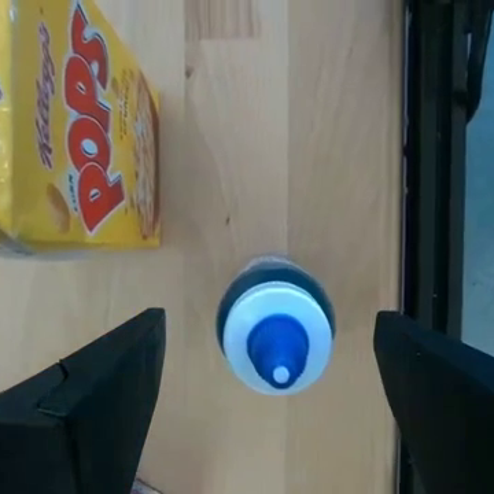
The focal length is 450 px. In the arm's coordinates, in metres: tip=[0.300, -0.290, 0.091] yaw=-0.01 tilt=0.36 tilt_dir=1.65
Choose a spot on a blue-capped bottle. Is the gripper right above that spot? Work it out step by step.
Blue-capped bottle: pixel (276, 330)
Going straight down, the gripper lands at: (269, 328)
Gap right in the picture ≈ 0.001 m
Gap up in the picture ≈ 0.000 m
Picture right, in the arm's axes = (cos(yaw), sin(yaw)) = (cos(-0.01), sin(-0.01)) = (1.000, -0.010)
Picture up, in the arm's axes = (-sin(yaw), cos(yaw)) = (0.010, 1.000)
Move = gap right × picture right + gap up × picture up = 0.001 × (1.000, -0.010) + 0.000 × (0.010, 1.000) = (0.001, 0.000) m
Goal = tip + move = (0.300, -0.290) + (0.001, 0.000) = (0.301, -0.290) m
Length of the move = √(0.001² + 0.000²) = 0.001 m
Lined up (within 0.02 m)? 0.001 < 0.02, so yes
